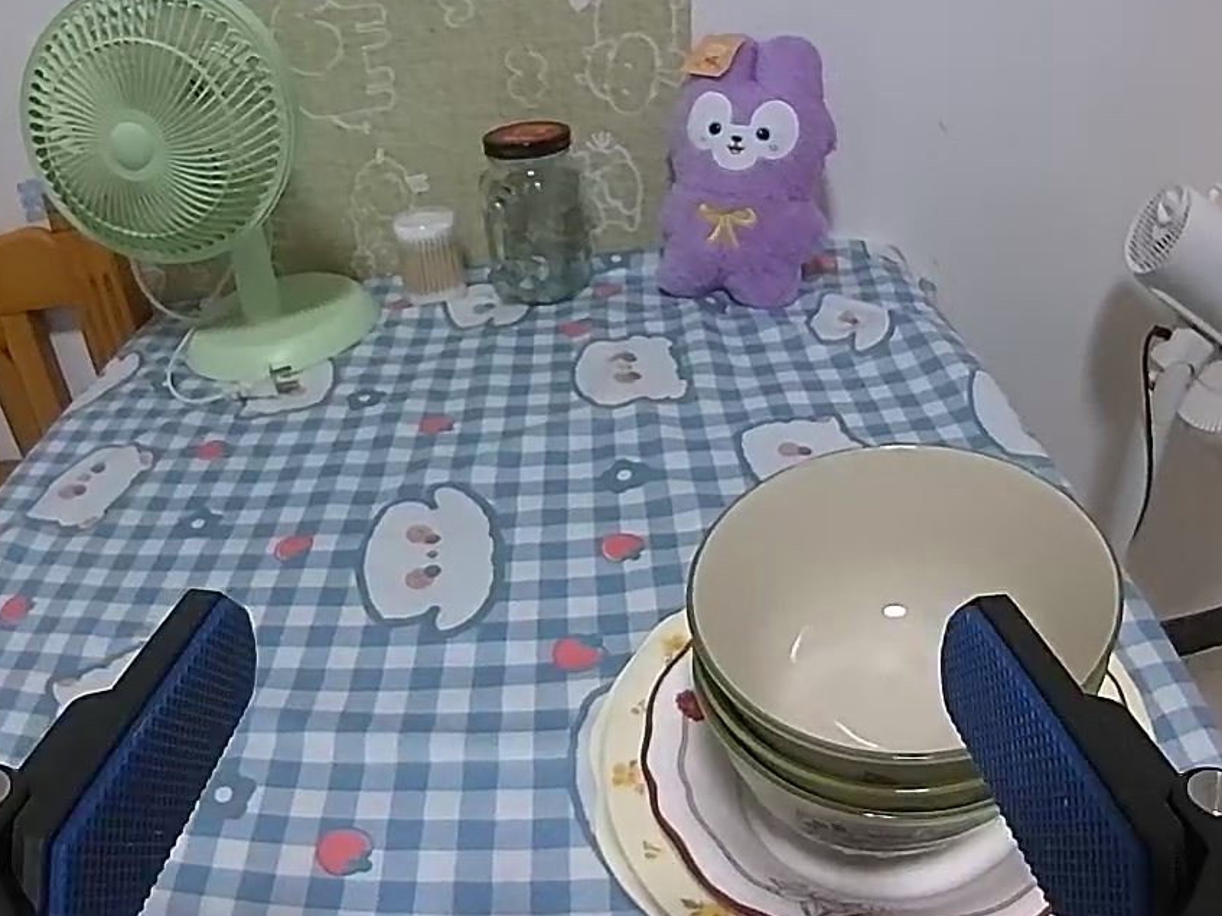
Relative to the purple plush, is the green fan on the left or the right in the image? Return JSON.

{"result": "left"}

Is the purple plush too wide to fit between the fingers when they open to 300 mm? Return JSON.

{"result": false}

